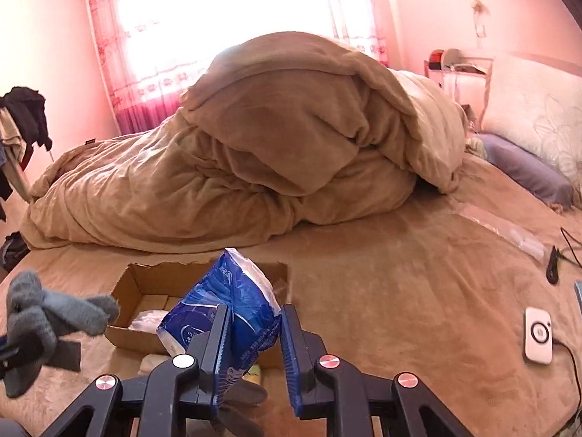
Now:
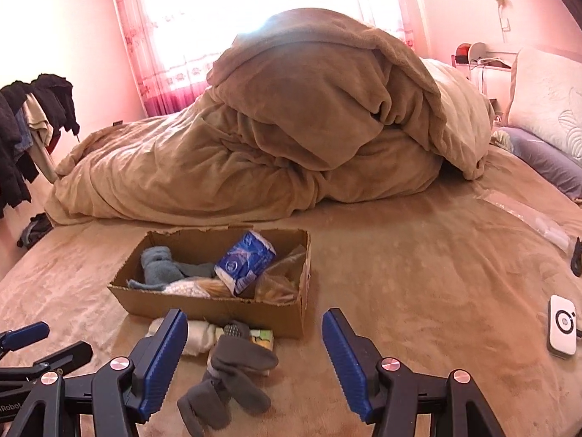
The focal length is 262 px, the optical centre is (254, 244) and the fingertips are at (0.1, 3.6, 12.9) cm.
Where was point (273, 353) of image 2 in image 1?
[261, 387]
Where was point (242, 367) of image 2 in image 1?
[234, 403]
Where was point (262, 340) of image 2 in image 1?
[250, 375]
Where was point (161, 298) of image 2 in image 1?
[149, 336]
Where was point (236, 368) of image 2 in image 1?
[228, 404]
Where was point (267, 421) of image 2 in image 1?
out of view
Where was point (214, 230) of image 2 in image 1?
[196, 263]
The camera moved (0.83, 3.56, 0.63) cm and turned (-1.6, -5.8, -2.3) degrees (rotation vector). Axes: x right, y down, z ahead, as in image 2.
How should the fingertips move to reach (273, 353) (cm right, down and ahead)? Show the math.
Same point in image 1: (261, 387)
Lens distortion: too large to triangulate
Depth ≈ 22.8 cm
Right of the camera ≈ 1.7 cm
Down from the camera ≈ 10.2 cm
Offset = (right, down, depth) − fingertips = (1.7, 10.2, 22.8) − (0.1, 3.6, 12.9) = (1.6, 6.6, 9.9) cm
Between the fingers? no
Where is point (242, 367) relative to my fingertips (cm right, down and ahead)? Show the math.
Same point in image 1: (234, 403)
Lens distortion: too large to triangulate
Depth ≈ 22.0 cm
Right of the camera ≈ -1.1 cm
Down from the camera ≈ 11.2 cm
Offset = (right, down, depth) − fingertips = (-1.1, 11.2, 22.0) − (0.1, 3.6, 12.9) = (-1.2, 7.6, 9.1) cm
Between the fingers? no
